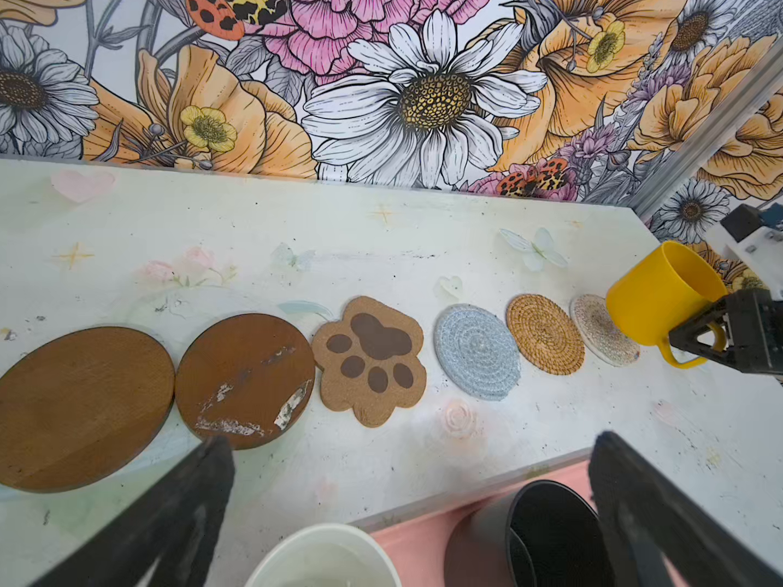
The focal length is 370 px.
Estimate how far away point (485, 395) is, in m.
0.380
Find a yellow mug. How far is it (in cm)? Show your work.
Location: (657, 295)
Edge pixels: (644, 345), (701, 257)
Size in the image = √((701 - 644)² + (345 - 257)²) = 105 px
Real size ≈ 11.8 cm
Distance = focal length · real size / size in the image = 370 · 11.8 / 105 = 41.6 cm
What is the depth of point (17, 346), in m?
0.282
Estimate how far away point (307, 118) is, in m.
0.474
